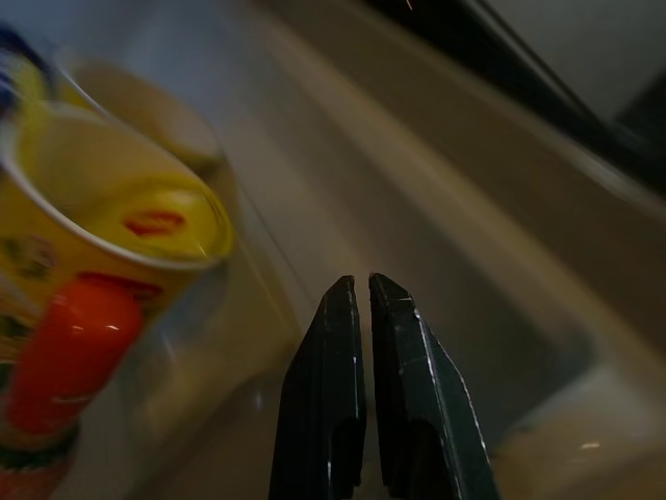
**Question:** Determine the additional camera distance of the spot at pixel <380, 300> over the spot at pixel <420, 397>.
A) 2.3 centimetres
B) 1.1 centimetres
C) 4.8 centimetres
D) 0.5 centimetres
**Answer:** A

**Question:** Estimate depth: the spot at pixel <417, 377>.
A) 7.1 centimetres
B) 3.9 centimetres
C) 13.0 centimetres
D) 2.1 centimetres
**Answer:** A

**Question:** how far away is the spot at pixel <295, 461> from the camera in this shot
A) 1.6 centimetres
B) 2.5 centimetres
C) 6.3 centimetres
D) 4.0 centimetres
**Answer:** C

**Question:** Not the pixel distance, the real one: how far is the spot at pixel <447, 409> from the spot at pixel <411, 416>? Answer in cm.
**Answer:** 0.6 centimetres

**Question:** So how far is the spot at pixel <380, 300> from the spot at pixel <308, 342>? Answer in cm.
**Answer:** 2.0 centimetres

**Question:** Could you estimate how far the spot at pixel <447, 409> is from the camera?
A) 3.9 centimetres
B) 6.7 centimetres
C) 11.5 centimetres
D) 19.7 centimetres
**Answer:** B

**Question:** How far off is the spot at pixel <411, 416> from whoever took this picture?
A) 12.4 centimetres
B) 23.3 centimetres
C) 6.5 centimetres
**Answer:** C

